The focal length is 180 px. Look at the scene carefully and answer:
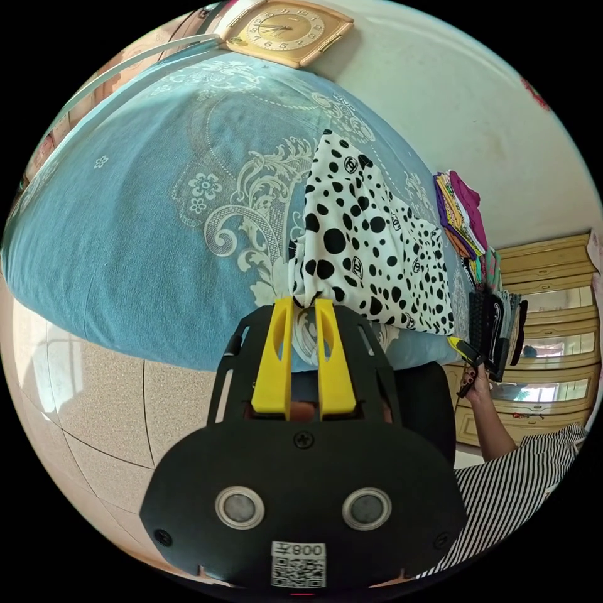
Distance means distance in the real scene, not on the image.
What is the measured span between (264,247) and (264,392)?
17.5cm

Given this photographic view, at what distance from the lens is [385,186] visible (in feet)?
1.095

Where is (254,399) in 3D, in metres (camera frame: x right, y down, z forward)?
(-0.020, 0.037, 0.063)

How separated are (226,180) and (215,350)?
0.207 meters

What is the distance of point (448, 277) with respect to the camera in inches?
22.30

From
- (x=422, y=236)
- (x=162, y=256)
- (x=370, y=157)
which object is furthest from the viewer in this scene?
(x=422, y=236)

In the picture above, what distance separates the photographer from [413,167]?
1.763 ft

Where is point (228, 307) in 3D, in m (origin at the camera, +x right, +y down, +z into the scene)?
(-0.079, 0.001, 0.174)

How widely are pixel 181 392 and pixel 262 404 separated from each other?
779 millimetres

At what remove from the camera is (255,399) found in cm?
6.3

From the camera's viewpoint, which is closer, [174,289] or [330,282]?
[174,289]

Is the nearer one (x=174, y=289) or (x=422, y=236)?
(x=174, y=289)

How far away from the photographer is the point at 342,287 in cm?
21.9

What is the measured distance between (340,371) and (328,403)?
1.7cm

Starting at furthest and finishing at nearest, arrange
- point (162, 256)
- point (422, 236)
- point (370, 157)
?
point (422, 236) → point (370, 157) → point (162, 256)

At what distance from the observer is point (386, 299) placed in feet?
0.962

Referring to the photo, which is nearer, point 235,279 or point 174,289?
point 174,289

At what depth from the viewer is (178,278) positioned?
0.491 ft

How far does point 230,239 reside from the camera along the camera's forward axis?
18.2 cm

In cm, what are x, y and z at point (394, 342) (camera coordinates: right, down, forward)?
(17.9, 7.2, 31.9)

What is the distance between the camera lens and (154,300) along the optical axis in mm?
135

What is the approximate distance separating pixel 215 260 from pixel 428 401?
57.5cm

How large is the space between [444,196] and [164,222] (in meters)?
1.067
